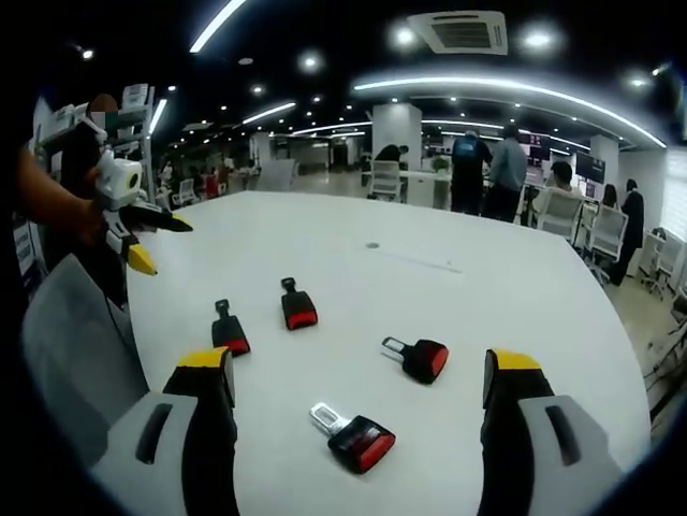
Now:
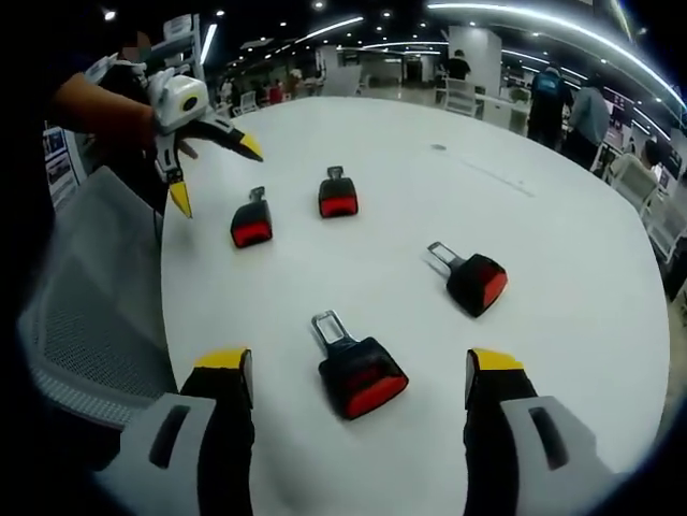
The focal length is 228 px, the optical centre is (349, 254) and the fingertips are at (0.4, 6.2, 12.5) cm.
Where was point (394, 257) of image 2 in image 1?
[356, 355]
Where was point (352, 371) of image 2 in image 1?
[353, 440]
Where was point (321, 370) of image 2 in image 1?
[329, 445]
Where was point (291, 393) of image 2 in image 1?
[311, 467]
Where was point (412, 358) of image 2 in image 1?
[392, 423]
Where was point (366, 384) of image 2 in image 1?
[367, 445]
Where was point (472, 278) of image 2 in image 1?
[421, 358]
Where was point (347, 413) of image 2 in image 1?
[359, 469]
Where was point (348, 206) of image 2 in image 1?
[309, 319]
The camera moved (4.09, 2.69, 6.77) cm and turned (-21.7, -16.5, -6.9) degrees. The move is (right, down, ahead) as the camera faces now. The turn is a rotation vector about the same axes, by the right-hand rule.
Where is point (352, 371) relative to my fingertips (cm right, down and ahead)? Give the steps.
Same point in image 1: (353, 440)
Lens distortion: too large to triangulate
Depth ≈ 14.6 cm
Right of the camera ≈ 0.2 cm
Down from the camera ≈ 8.2 cm
Offset = (right, down, depth) - fingertips = (0.2, 8.2, 14.6) - (0.4, 6.2, 12.5) = (-0.2, 2.0, 2.1) cm
Between the fingers? no
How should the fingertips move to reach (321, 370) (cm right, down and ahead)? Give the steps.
Same point in image 1: (329, 445)
Lens distortion: too large to triangulate
Depth ≈ 15.5 cm
Right of the camera ≈ -2.1 cm
Down from the camera ≈ 8.7 cm
Offset = (right, down, depth) - fingertips = (-2.1, 8.7, 15.5) - (0.4, 6.2, 12.5) = (-2.5, 2.5, 3.0) cm
Between the fingers? no
